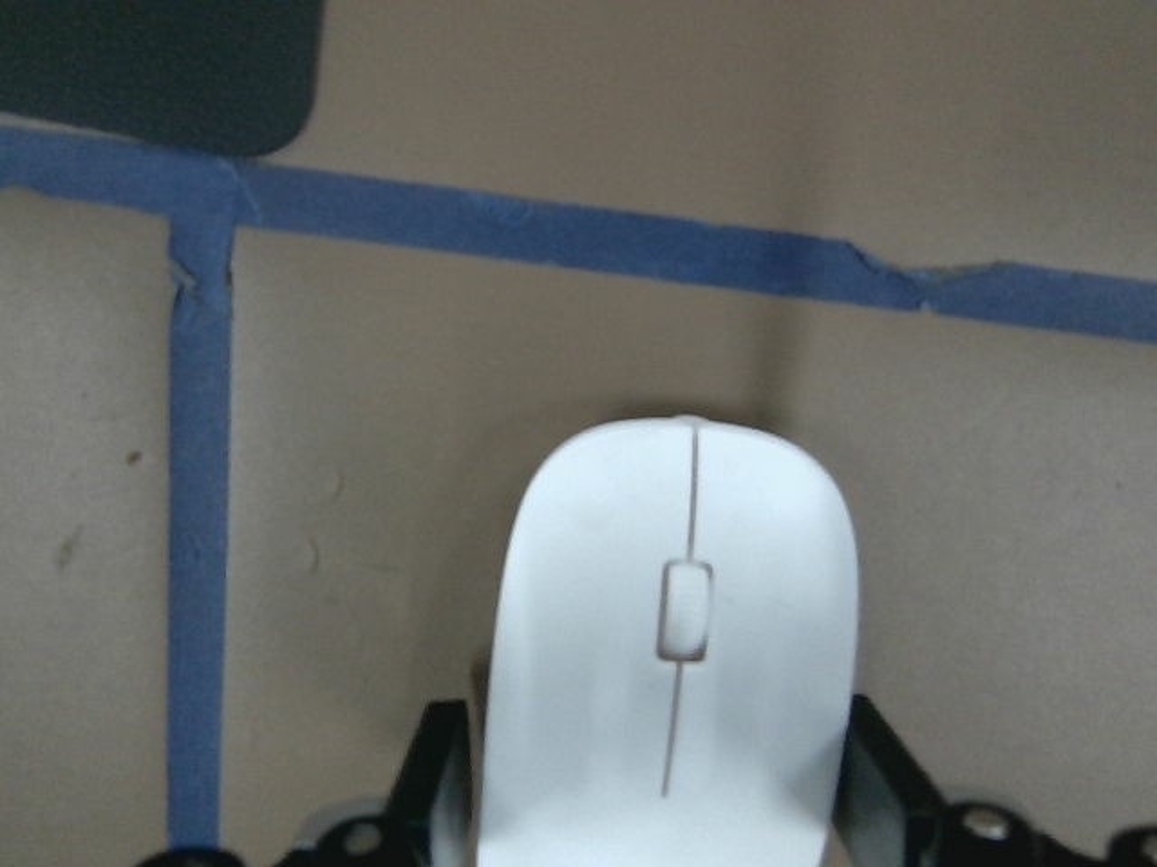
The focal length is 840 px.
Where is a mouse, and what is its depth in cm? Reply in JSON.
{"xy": [673, 660], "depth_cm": 13.1}
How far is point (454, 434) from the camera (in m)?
0.142
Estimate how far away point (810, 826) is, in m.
0.135
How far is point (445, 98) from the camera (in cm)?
12.8
